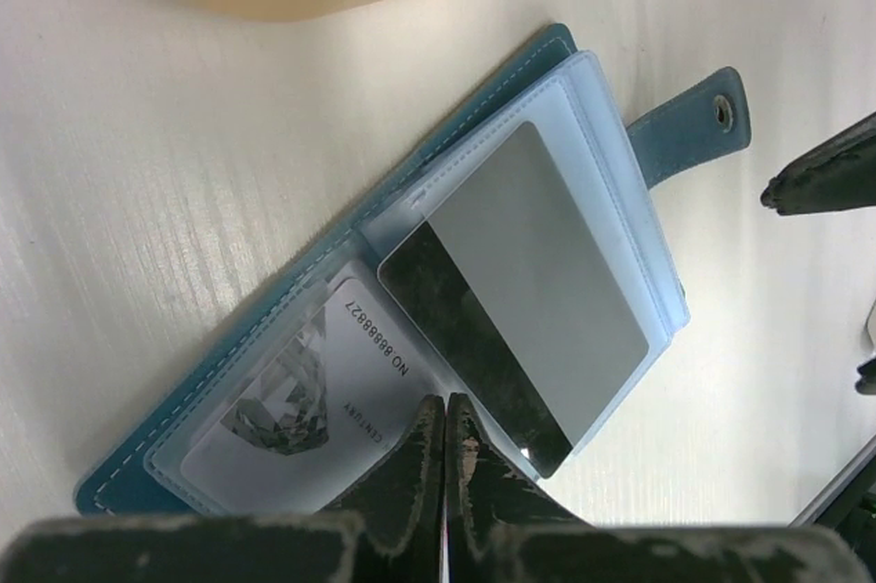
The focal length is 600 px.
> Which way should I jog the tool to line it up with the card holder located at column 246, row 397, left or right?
Left
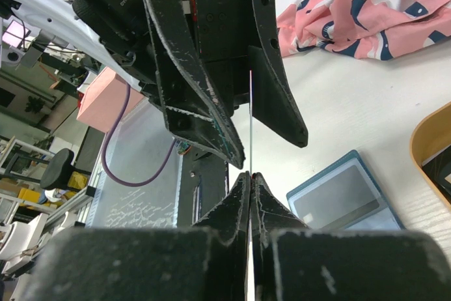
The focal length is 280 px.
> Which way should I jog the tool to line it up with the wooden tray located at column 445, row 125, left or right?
Right
